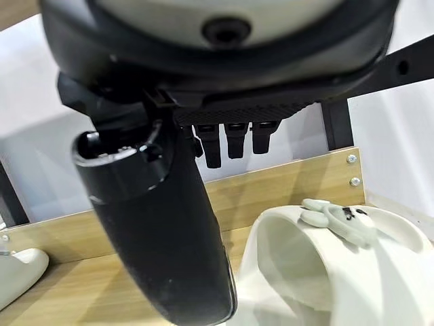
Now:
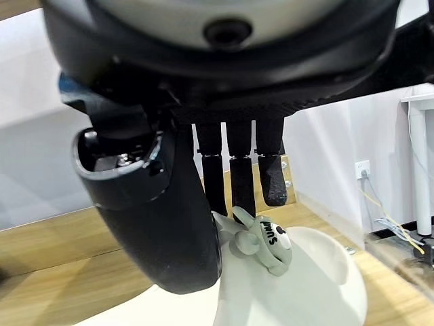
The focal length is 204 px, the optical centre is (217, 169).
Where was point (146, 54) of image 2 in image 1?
on the gripper
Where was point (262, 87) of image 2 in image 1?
on the gripper
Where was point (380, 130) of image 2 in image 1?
out of view
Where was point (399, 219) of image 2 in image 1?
out of view
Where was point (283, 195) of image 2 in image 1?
moved
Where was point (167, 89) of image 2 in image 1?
on the gripper
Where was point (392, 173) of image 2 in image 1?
out of view
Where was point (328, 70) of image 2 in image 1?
on the gripper
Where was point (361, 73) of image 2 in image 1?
on the gripper
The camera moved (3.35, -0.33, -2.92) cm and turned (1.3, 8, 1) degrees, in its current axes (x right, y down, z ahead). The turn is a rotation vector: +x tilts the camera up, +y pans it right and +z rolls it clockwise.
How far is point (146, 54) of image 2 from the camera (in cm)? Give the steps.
In image 1: it moves with the camera, so can't triangulate
Depth: about 4.4 cm
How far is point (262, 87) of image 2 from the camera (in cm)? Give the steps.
In image 1: it moves with the camera, so can't triangulate
Depth: about 5.1 cm
